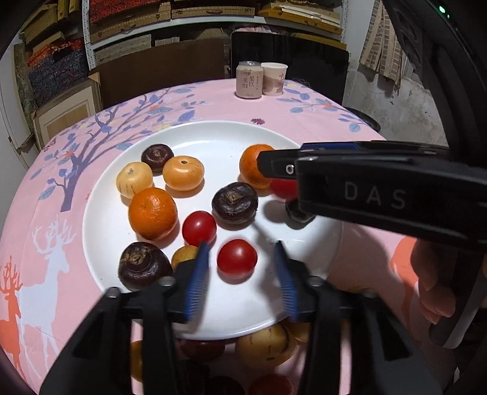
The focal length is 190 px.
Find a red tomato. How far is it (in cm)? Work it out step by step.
Position in the image: (200, 225)
Opposite edges: (182, 234), (215, 222)
Size in the image = sqrt((215 - 182)^2 + (234 - 222)^2) = 35 px
Real size ≈ 2.8 cm
Distance = focal length * real size / size in the image = 190 * 2.8 / 35 = 15.2 cm
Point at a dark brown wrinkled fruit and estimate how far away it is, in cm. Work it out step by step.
Position in the image: (236, 202)
Opposite edges: (212, 209), (257, 198)
Size in the image = sqrt((257 - 212)^2 + (209 - 198)^2) = 46 px
Real size ≈ 4.1 cm
Distance = focal length * real size / size in the image = 190 * 4.1 / 46 = 16.9 cm
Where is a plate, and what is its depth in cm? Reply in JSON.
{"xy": [246, 307], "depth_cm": 12.1}
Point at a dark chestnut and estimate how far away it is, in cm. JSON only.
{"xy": [142, 263], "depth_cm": 11.9}
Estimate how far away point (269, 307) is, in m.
0.12
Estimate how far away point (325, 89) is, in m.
1.20
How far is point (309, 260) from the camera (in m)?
0.14
